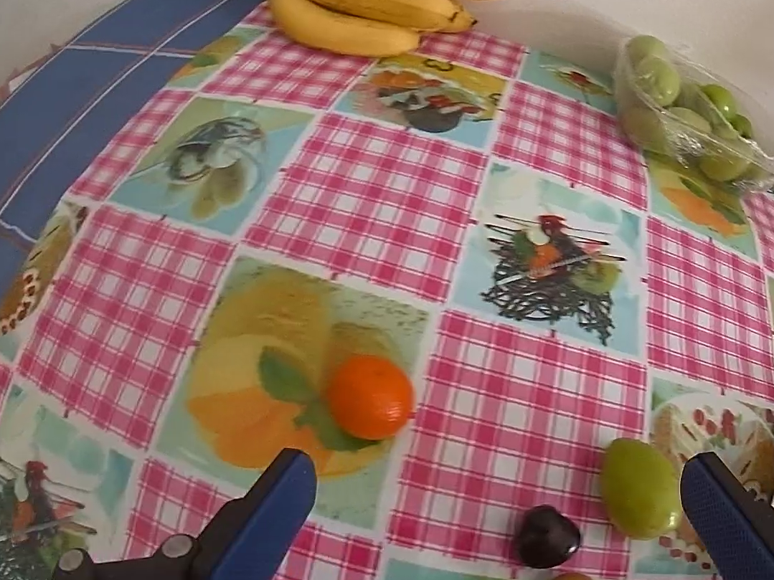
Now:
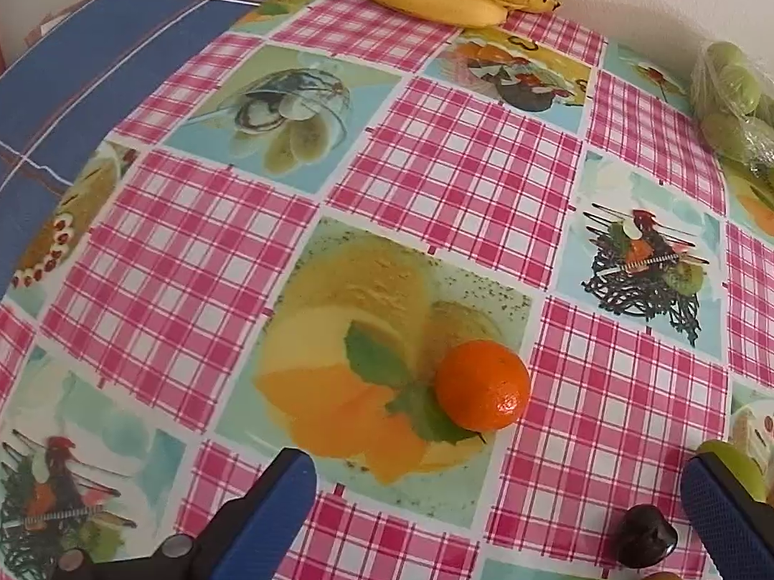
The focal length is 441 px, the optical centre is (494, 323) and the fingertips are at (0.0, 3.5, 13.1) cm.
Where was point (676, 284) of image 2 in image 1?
[586, 285]
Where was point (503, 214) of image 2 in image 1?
[403, 235]
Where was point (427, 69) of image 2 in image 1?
[339, 104]
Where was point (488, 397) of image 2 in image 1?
[368, 407]
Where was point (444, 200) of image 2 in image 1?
[347, 228]
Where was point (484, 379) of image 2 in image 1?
[363, 391]
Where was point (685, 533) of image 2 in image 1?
[601, 533]
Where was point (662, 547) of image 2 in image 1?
[564, 547]
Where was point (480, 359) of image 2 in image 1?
[360, 373]
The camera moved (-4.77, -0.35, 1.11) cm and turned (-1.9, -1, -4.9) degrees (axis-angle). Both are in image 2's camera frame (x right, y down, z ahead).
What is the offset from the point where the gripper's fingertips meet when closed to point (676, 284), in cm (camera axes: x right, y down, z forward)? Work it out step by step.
In image 1: (586, 285)
Lens distortion: too large to triangulate
Depth ≈ 25.0 cm
Right of the camera ≈ 10.9 cm
Down from the camera ≈ -2.4 cm
Offset = (right, down, depth) - fingertips = (10.9, -2.4, 25.0) - (0.0, 3.5, 13.1) = (10.9, -5.9, 11.9) cm
Between the fingers? no
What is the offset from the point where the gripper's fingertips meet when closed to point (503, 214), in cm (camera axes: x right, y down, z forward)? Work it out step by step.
In image 1: (403, 235)
Lens distortion: small
Corrected for the turn = (403, 235) rotated by (1.9, 1, 4.9) degrees = (419, 213)
Disparity in x = 419 - 503 = -84 px
Pixels from centre = 419 - 494 = -75 px
Depth = (focal length * move right - pixels from centre * move ahead) / disparity = (441 * (-4.77) - (-75) * 1.11) / (-84) = (-2103.57 - (-83.25)) / (-84) = -2020.32 / (-84) = 24.1 cm
Right of the camera ≈ 0.5 cm
Down from the camera ≈ -6.1 cm
Offset = (right, down, depth) - fingertips = (0.5, -6.1, 24.1) - (0.0, 3.5, 13.1) = (0.5, -9.6, 11.0) cm
Between the fingers? no
